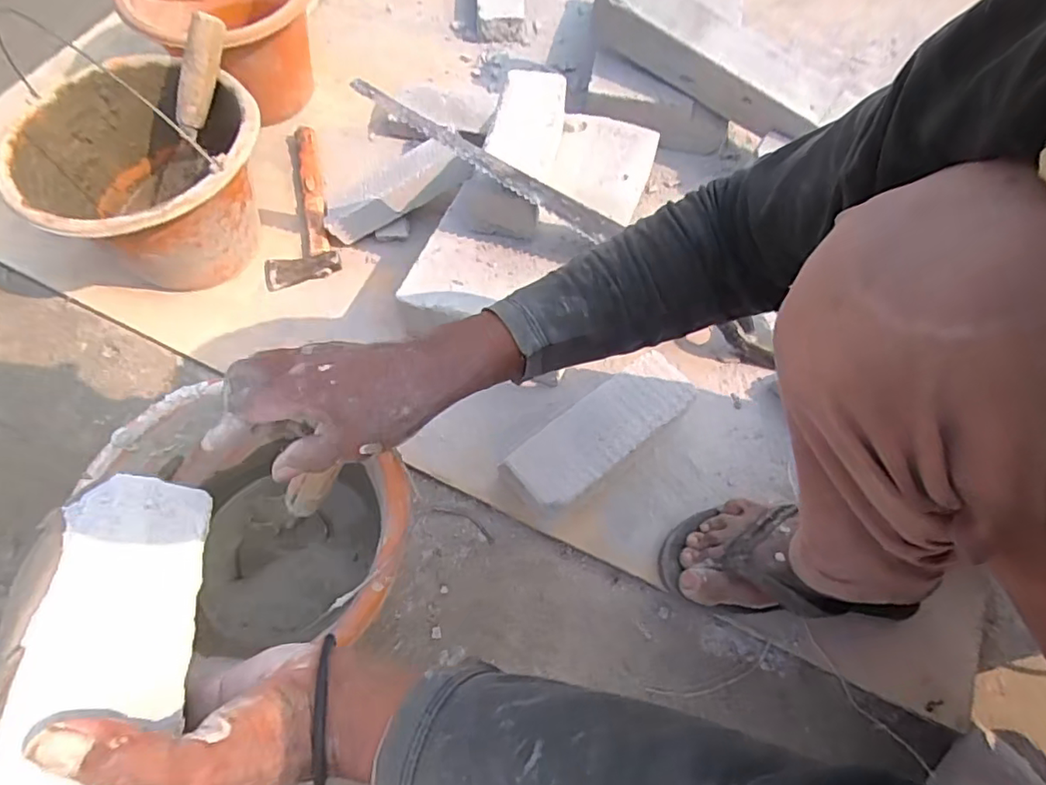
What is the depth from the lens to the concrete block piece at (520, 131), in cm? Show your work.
Edges: (558, 72), (523, 172)
Real span across the line of sight ≈ 12.3 cm
Apparent span = sqrt((558 - 523)^2 + (172 - 72)^2) = 106 px
Focal length ≈ 580 px
Depth = focal length * real span / apparent span = 580 * 12.3 / 106 = 67.3 cm
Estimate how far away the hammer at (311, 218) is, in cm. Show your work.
Edges: (295, 129), (326, 276)
Real span across the line of sight ≈ 20.0 cm
Apparent span = sqrt((326 - 295)^2 + (276 - 129)^2) = 150 px
Depth = focal length * real span / apparent span = 580 * 20.0 / 150 = 77.3 cm
